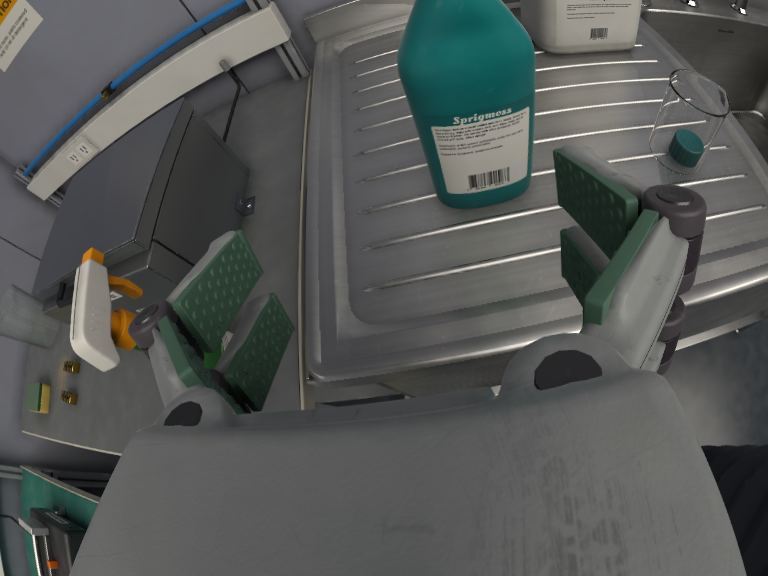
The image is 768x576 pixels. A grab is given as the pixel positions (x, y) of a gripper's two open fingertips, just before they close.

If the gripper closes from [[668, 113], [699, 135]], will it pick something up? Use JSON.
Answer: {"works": false, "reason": "too_narrow"}

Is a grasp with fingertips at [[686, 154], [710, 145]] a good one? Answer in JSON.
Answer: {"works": false, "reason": "finger_hits_object"}

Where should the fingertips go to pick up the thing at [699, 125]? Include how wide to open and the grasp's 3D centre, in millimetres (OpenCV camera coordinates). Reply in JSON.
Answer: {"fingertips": [[647, 101], [719, 150]], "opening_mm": 88, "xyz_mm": [291, -159, 240]}

